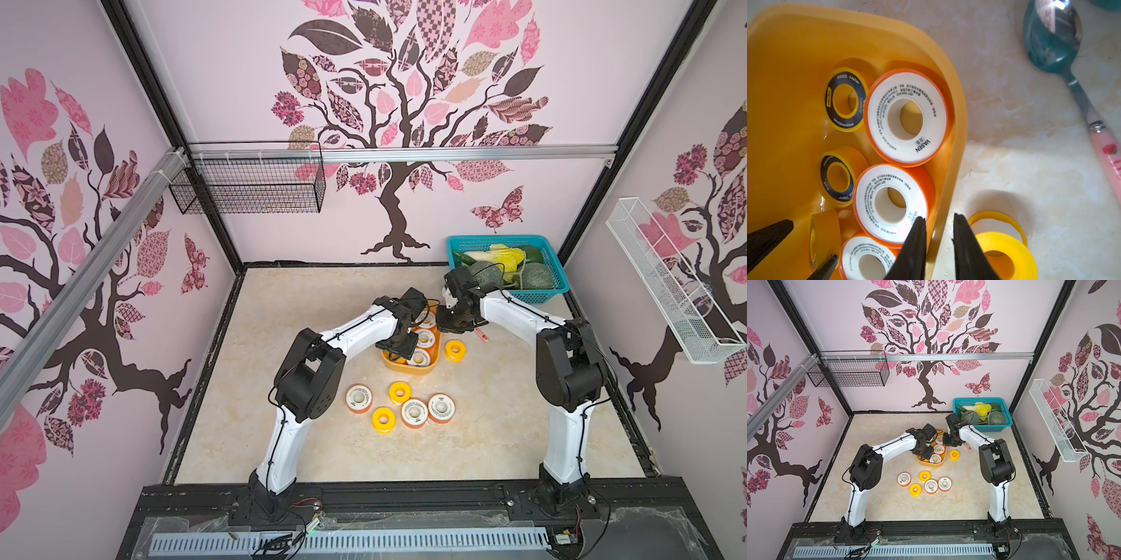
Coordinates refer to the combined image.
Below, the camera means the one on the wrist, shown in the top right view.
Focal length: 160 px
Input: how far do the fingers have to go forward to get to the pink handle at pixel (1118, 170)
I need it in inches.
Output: 1.0 in
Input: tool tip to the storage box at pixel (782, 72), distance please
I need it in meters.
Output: 0.165 m
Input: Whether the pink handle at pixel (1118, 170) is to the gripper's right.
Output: yep
